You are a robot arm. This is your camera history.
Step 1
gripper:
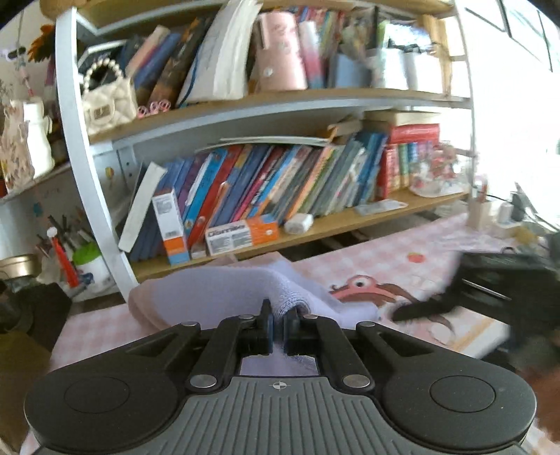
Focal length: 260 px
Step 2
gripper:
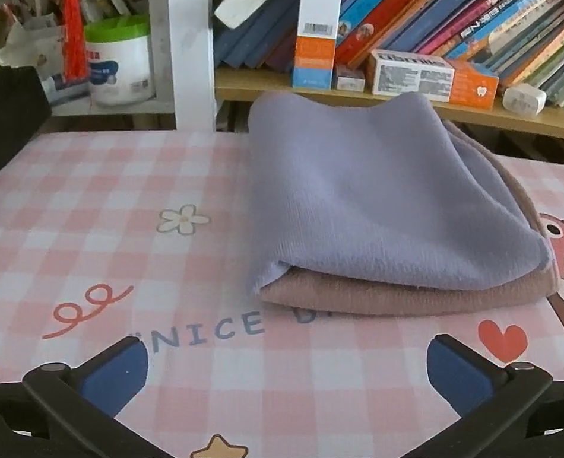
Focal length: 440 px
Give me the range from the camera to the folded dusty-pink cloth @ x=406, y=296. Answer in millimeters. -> 241
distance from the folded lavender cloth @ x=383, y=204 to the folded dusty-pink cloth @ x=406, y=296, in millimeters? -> 57
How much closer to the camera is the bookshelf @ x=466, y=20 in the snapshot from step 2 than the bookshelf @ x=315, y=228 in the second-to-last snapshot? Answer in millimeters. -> 126
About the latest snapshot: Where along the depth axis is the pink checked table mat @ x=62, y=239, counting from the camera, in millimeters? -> 295
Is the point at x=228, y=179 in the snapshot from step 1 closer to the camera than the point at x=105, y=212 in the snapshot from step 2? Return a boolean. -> False
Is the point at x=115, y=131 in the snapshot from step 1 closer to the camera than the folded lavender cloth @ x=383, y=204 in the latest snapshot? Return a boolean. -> False
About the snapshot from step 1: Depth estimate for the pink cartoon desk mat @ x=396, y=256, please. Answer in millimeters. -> 484
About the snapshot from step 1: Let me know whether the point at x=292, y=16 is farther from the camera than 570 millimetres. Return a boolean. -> False
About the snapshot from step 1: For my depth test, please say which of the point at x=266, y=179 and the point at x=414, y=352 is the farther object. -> point at x=266, y=179
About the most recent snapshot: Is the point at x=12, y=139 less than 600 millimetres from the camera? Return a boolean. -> True
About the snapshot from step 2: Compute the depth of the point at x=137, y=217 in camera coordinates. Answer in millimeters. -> 321
